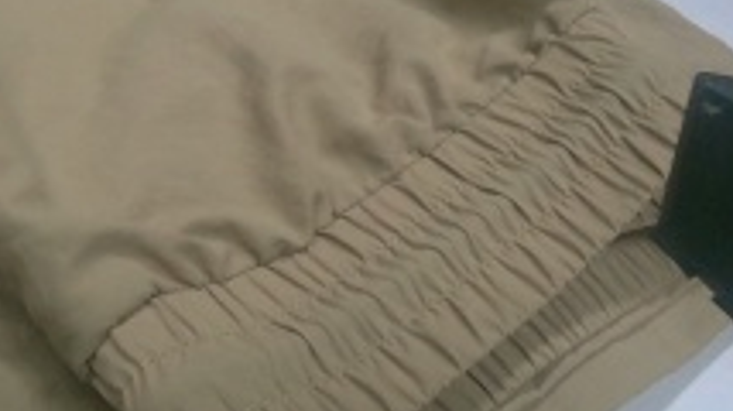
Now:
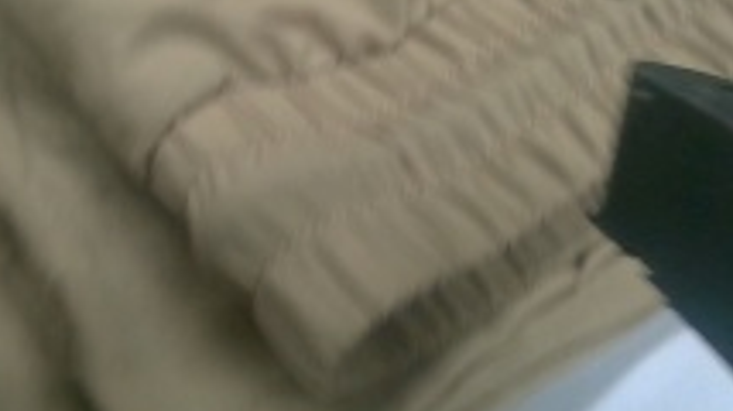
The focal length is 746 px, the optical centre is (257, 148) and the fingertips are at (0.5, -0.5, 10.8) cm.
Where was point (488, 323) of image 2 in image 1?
out of view
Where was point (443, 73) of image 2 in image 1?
[346, 269]
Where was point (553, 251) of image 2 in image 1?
out of view
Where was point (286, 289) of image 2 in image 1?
out of view
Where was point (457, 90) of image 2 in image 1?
[359, 283]
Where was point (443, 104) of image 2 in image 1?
[347, 296]
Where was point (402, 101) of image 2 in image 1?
[311, 295]
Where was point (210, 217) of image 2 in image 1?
out of view
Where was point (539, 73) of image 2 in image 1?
[427, 264]
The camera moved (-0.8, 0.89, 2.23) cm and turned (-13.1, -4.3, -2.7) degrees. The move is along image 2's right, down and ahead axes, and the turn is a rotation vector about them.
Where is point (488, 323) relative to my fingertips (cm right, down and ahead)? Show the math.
Match in image 1: out of view, so can't triangulate
Depth: about 13.9 cm
Right of the camera = (x - centre x) * depth / focal length = (488 - 257) * 13.9 / 746 = 4.3 cm
Down from the camera = (y - centre y) * depth / focal length = (323 - 148) * 13.9 / 746 = 3.3 cm
Offset = (right, down, depth) - fingertips = (4.3, 3.3, 13.9) - (0.5, -0.5, 10.8) = (3.8, 3.8, 3.1) cm
Between the fingers? no
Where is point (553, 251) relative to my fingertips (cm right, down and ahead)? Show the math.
Match in image 1: out of view, so can't triangulate
Depth: about 14.8 cm
Right of the camera = (x - centre x) * depth / focal length = (553 - 257) * 14.8 / 746 = 5.9 cm
Down from the camera = (y - centre y) * depth / focal length = (251 - 148) * 14.8 / 746 = 2.0 cm
Offset = (right, down, depth) - fingertips = (5.9, 2.0, 14.8) - (0.5, -0.5, 10.8) = (5.4, 2.5, 4.0) cm
Between the fingers? no
